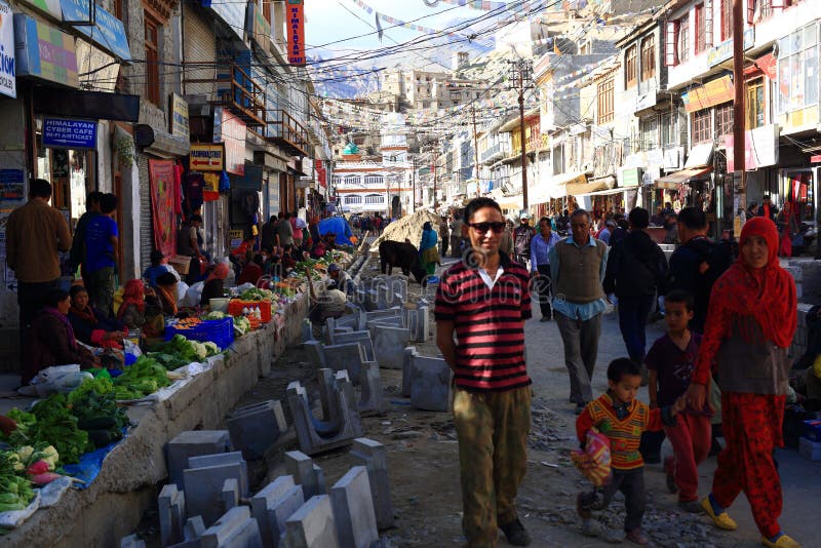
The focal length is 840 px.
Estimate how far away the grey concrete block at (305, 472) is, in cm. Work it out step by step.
Opposite edges: (288, 451), (321, 494)
Actual size ≈ 31.2 cm
Size in pixels = √((321 − 288)² + (494 − 451)²) = 54 px
Depth = focal length × actual size / size in pixels = 840 × 31.2 / 54 = 485.3 cm
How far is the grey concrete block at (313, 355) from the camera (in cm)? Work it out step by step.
Opposite edges: (311, 340), (316, 368)
Actual size ≈ 31.7 cm
Size in pixels = √((316 − 311)² + (368 − 340)²) = 28 px
Depth = focal length × actual size / size in pixels = 840 × 31.7 / 28 = 951.0 cm
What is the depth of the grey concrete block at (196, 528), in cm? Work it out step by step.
Opposite edges: (194, 516), (194, 539)
Actual size ≈ 12.6 cm
Size in pixels = 539 − 516 = 23 px
Depth = focal length × actual size / size in pixels = 840 × 12.6 / 23 = 460.2 cm
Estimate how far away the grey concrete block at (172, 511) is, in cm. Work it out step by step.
Opposite edges: (170, 484), (173, 544)
Actual size ≈ 35.4 cm
Size in pixels = √((173 − 170)² + (544 − 484)²) = 60 px
Depth = focal length × actual size / size in pixels = 840 × 35.4 / 60 = 495.6 cm
